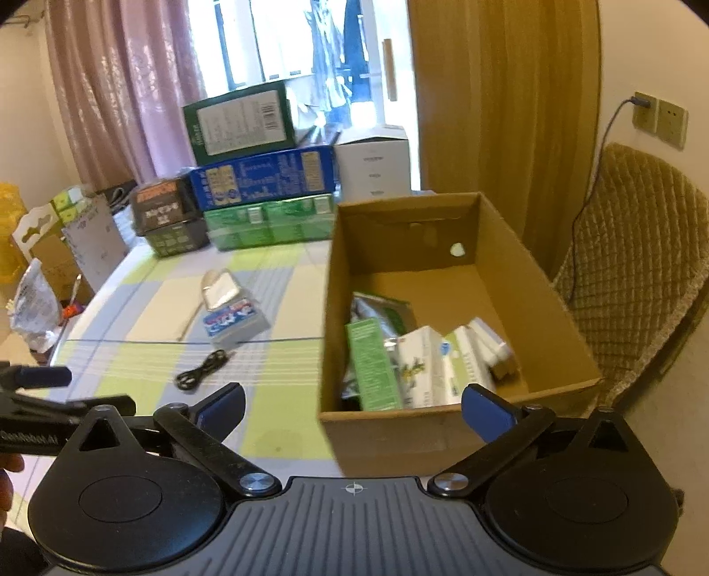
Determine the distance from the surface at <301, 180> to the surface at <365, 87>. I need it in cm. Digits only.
161
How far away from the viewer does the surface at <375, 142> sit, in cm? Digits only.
52
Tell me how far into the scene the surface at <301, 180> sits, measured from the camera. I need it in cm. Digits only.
56
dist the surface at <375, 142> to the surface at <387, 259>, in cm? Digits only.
21
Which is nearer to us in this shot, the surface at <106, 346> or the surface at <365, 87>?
surface at <106, 346>
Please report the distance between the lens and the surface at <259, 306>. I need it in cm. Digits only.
51
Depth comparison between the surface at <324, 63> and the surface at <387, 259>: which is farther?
surface at <324, 63>
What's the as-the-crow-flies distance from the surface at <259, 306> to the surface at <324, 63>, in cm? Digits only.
186
